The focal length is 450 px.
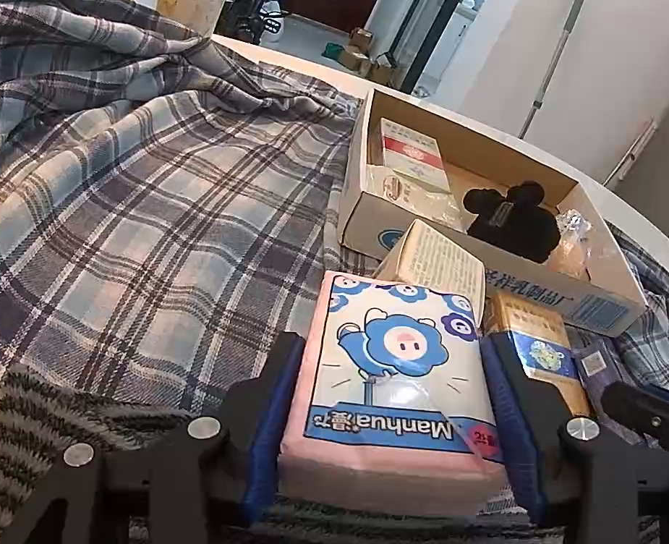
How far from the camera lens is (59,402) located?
104 mm

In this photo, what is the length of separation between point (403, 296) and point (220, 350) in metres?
0.091

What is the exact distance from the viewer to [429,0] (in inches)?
95.09

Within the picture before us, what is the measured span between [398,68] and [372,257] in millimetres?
2782

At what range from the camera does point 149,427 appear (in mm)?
124

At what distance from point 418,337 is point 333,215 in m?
0.172

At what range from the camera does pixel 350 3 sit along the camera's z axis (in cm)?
349.0

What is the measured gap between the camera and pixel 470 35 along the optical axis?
61.65 inches

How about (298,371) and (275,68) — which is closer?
(298,371)

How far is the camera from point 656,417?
0.480 feet

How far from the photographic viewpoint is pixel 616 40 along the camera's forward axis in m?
1.303

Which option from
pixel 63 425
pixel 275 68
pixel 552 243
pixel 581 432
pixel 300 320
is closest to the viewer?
pixel 581 432

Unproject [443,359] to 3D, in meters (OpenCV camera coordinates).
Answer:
(0.027, 0.022, 0.108)

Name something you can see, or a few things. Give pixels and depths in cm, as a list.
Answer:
- pink tissue pack (388, 384): 9.8 cm
- plaid cloth (56, 189): 18.4 cm

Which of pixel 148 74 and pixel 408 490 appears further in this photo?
pixel 148 74

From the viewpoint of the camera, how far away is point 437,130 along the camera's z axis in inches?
15.00

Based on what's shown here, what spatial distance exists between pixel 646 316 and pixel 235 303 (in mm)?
322

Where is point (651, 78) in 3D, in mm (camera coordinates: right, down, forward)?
(1332, -806, 1402)
